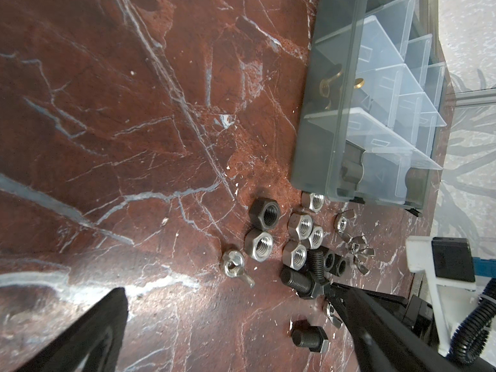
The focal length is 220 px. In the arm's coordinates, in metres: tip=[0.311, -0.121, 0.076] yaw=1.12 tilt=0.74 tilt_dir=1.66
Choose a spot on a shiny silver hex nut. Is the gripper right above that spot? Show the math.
Shiny silver hex nut: at (294, 250)
Going straight down, the gripper lands at: (174, 249)
Offset right in the image ~ 0.115 m
Offset up in the image ~ -0.027 m
Image right, in the arm's axes = (cos(yaw), sin(yaw)) = (cos(1.12), sin(1.12)) = (0.436, 0.900)
Image up, in the arm's axes = (-sin(yaw), cos(yaw)) = (-0.900, 0.436)
Move = offset right * image right + offset up * image up = 0.115 * (0.436, 0.900) + (-0.027) * (-0.900, 0.436) = (0.074, 0.092) m
Target = tip + move = (0.311, -0.121) + (0.074, 0.092) = (0.385, -0.029) m
Length of the move = sqrt(0.074**2 + 0.092**2) = 0.118 m
Lined up (within 0.02 m)? 0.118 >= 0.02, so no
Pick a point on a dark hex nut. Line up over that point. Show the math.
Dark hex nut: at (264, 213)
Going straight down, the gripper lands at: (174, 249)
Offset right in the image ~ 0.078 m
Offset up in the image ~ 0.012 m
Image right, in the arm's axes = (cos(yaw), sin(yaw)) = (cos(1.12), sin(1.12)) = (0.436, 0.900)
Image up, in the arm's axes = (-sin(yaw), cos(yaw)) = (-0.900, 0.436)
Move = offset right * image right + offset up * image up = 0.078 * (0.436, 0.900) + 0.012 * (-0.900, 0.436) = (0.023, 0.075) m
Target = tip + move = (0.311, -0.121) + (0.023, 0.075) = (0.334, -0.046) m
Length of the move = sqrt(0.023**2 + 0.075**2) = 0.078 m
Lined up before moving (within 0.02 m)? 0.078 >= 0.02, so no
